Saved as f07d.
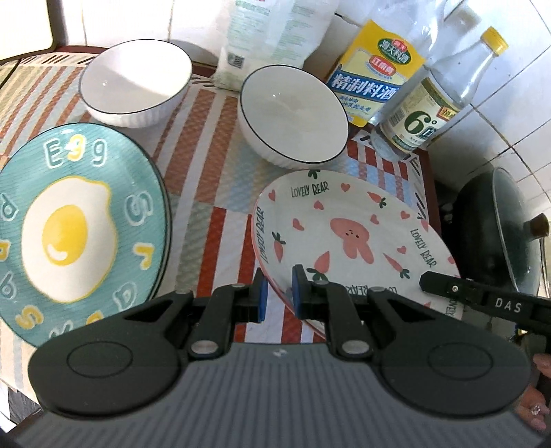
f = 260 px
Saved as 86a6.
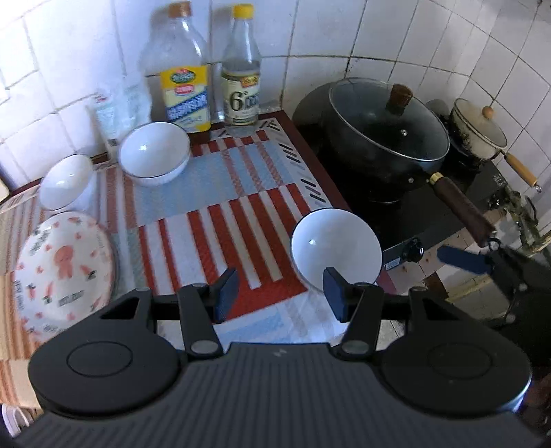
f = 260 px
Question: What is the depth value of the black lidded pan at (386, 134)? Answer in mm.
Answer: Somewhere near 375mm.

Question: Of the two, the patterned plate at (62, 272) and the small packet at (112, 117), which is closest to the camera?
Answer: It's the patterned plate.

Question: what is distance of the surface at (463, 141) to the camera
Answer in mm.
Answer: Around 564mm.

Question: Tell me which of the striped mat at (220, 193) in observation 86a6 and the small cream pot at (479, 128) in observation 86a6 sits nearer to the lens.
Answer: Going with the striped mat.

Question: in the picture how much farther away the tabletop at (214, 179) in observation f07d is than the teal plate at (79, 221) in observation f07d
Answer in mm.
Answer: It's 74mm farther away.

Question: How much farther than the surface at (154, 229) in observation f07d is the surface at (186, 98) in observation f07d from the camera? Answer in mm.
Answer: 92mm behind.

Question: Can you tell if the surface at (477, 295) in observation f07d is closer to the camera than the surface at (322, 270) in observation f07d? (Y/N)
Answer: Y

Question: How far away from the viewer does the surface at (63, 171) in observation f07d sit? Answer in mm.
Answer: It's 174mm away.

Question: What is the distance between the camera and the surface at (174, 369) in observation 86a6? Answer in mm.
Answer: The surface at (174, 369) in observation 86a6 sits about 49mm away.

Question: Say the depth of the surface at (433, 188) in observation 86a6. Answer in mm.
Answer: Maybe 329mm.

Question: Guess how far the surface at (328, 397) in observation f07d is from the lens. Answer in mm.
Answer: Its depth is about 44mm.

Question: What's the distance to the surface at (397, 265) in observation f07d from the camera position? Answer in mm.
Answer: Approximately 212mm.

